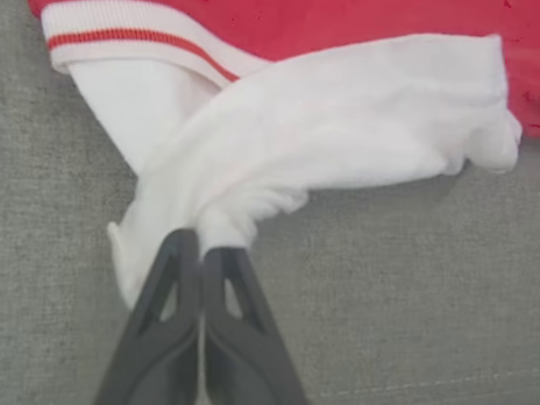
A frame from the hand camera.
> How far off is the point at column 97, row 38 from whoever took this picture?
(A) 92 mm
(B) 145 mm
(C) 59 mm
(D) 37 mm
B
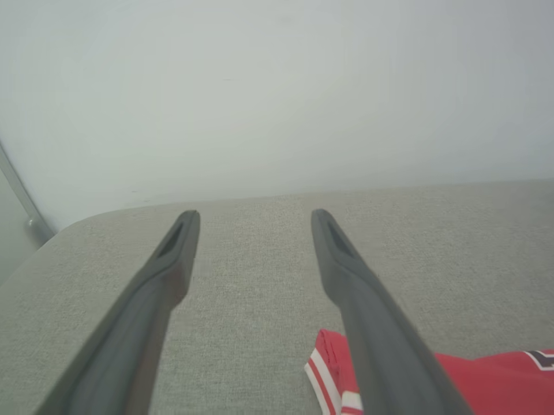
> How far off is the point at column 201, row 310 from whoever took this picture?
(A) 274 mm
(B) 495 mm
A
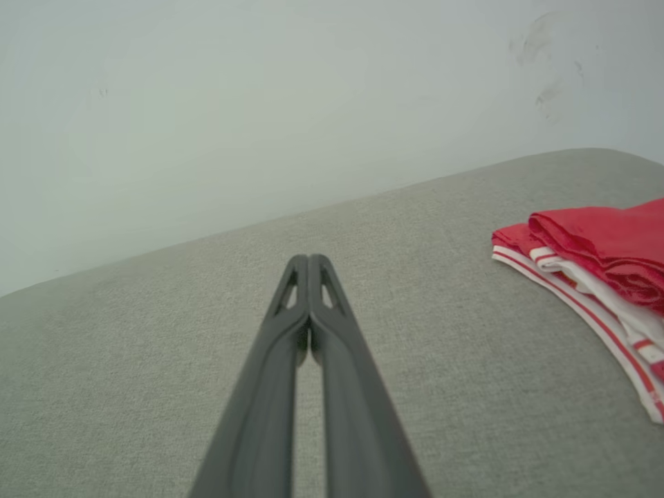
> How far off is the point at column 521, row 400 from whoever took this picture?
(A) 194 mm
(B) 105 mm
A
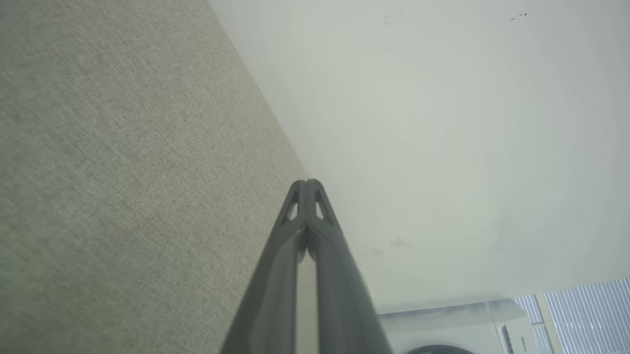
> How far off is the point at column 516, row 57 from whoever took this picture?
(A) 312 mm
(B) 538 mm
B
